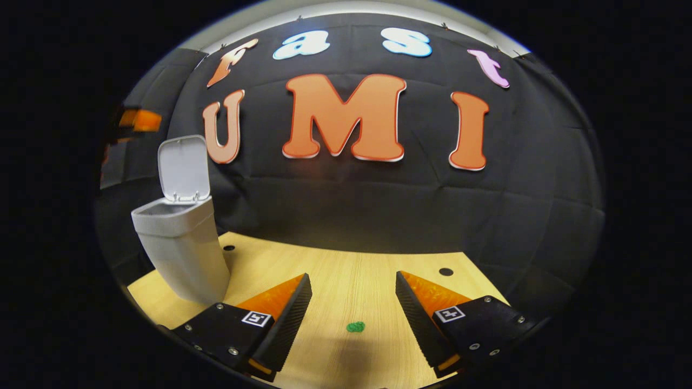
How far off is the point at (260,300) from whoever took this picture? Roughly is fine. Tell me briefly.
The point at (260,300) sits about 0.09 meters away.

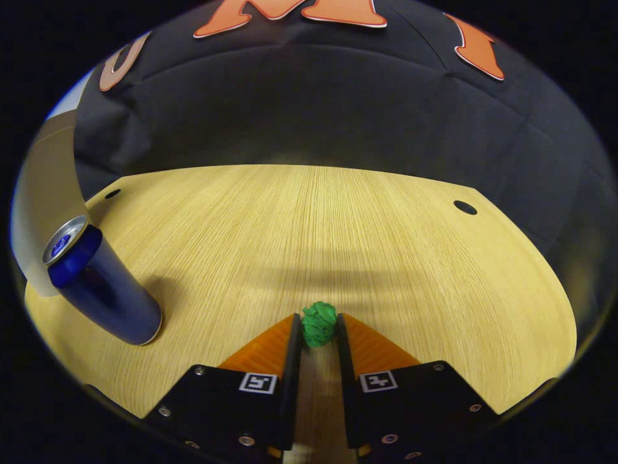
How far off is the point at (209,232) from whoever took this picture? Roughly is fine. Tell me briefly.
The point at (209,232) sits about 0.24 meters away.

